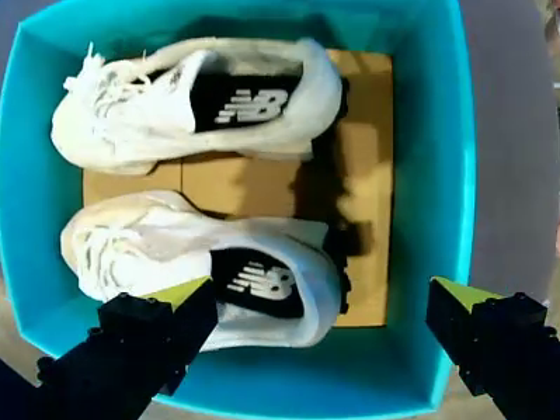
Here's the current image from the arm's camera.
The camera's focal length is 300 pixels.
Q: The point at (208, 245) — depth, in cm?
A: 19.4 centimetres
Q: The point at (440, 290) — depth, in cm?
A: 9.3 centimetres
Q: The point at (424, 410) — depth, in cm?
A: 15.3 centimetres
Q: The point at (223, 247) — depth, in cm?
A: 19.5 centimetres
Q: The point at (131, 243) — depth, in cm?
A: 21.5 centimetres
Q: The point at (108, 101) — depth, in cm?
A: 19.9 centimetres
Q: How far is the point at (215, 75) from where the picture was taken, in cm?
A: 23.2 centimetres
